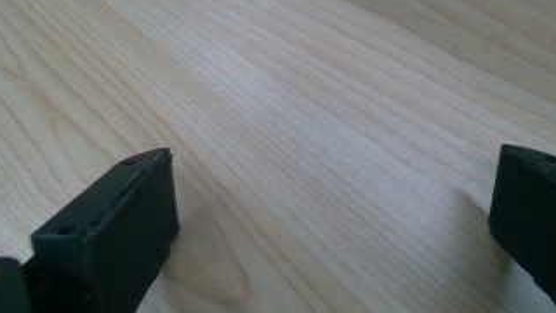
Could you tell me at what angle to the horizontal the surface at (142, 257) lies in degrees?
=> 86°
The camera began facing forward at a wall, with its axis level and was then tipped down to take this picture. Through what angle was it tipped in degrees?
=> 65°
